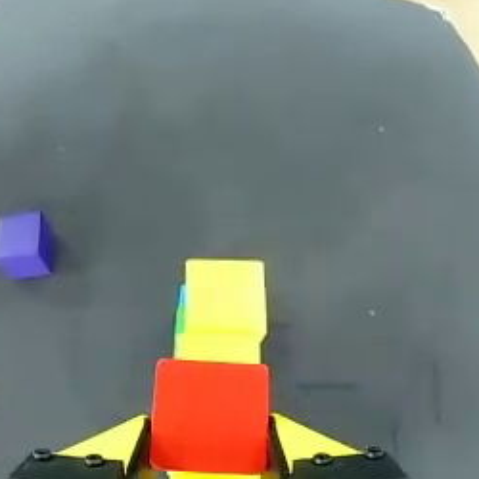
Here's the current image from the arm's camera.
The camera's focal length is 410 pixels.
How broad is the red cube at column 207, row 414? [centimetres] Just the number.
3.1
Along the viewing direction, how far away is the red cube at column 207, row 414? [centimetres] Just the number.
10.2
